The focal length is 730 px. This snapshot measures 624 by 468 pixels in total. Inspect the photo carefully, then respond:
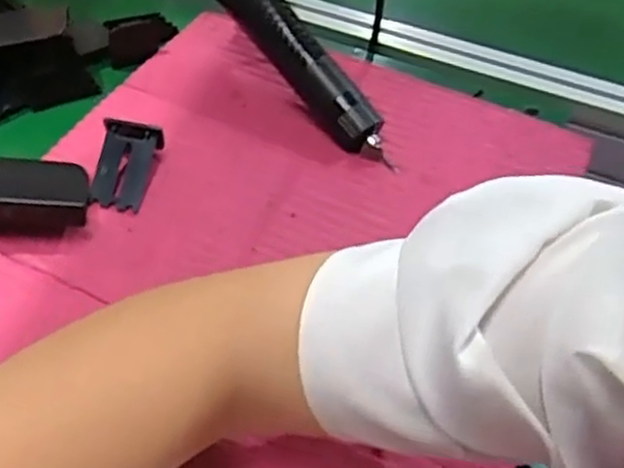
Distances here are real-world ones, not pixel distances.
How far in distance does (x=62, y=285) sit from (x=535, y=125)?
1.167ft

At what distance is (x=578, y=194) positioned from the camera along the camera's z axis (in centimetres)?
26.3

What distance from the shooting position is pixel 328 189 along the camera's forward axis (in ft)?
1.572

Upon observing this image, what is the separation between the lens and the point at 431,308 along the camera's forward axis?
250 mm

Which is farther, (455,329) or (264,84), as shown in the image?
(264,84)

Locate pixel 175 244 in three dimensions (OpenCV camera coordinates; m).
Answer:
(-0.083, 0.006, 0.432)

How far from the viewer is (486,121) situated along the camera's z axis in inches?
21.66

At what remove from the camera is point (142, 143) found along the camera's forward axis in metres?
0.458

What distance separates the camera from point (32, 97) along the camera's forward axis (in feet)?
1.691

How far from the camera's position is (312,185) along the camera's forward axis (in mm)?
479

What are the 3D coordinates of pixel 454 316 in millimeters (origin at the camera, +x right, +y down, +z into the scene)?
(45, 26, 247)

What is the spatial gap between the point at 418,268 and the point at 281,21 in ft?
1.017

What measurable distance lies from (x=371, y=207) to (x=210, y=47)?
20.5cm

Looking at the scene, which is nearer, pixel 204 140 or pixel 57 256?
pixel 57 256

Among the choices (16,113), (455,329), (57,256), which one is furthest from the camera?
(16,113)

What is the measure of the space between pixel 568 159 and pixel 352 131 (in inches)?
6.27

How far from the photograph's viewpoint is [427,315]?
25.1 cm

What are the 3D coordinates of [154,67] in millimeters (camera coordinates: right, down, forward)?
(-121, -128, 542)

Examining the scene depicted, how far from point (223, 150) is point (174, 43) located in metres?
0.133

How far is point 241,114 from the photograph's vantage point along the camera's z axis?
523 millimetres

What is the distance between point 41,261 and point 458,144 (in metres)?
0.300

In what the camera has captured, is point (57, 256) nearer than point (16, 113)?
Yes

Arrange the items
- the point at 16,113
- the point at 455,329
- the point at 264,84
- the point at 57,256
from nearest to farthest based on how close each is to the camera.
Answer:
the point at 455,329
the point at 57,256
the point at 16,113
the point at 264,84
